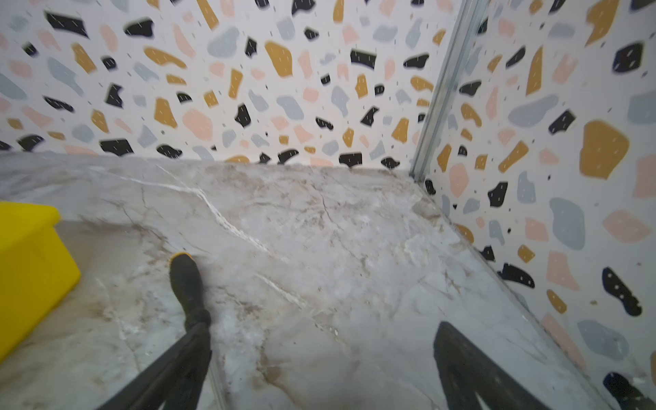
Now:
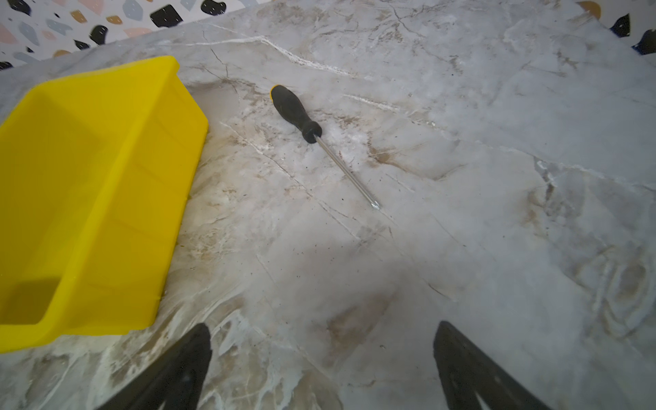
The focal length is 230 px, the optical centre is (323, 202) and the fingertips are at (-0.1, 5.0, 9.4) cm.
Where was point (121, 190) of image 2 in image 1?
out of view
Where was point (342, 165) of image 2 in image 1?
[219, 380]
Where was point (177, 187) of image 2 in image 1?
out of view
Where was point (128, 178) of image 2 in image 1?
out of view
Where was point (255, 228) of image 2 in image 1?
out of view
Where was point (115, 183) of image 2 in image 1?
out of view
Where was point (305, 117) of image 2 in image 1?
[196, 302]
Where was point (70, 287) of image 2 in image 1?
out of view
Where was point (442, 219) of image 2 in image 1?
out of view
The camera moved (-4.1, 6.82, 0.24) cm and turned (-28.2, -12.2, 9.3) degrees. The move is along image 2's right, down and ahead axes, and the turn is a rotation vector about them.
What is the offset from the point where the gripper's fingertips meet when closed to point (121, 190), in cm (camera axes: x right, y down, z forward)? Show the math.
Match in image 1: out of view, so can't triangulate
Estimated depth ≈ 16.7 cm
Right of the camera = (x − centre x) × depth ÷ focal length = (121 − 323) × 16.7 ÷ 230 = -14.7 cm
Down from the camera = (y − centre y) × depth ÷ focal length = (190 − 202) × 16.7 ÷ 230 = -0.9 cm
From the fingertips = (right, down, depth) − fingertips = (-14.7, -0.9, 16.7) − (-0.1, 5.0, 9.4) = (-14.6, -5.9, 7.3) cm
If I closed now, would that point be between the fingertips? no
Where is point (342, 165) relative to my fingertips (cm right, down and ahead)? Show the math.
Match in image 1: (219, 380)
Lens distortion: small, but non-square pixels can throw off triangulation
Estimated depth ≈ 22.6 cm
Right of the camera ≈ 1.9 cm
Down from the camera ≈ -3.4 cm
From the fingertips = (right, down, depth) − fingertips = (1.9, -3.4, 22.6) − (-0.1, 5.0, 9.4) = (2.0, -8.4, 13.2) cm
If I closed now, would that point be between the fingertips? no
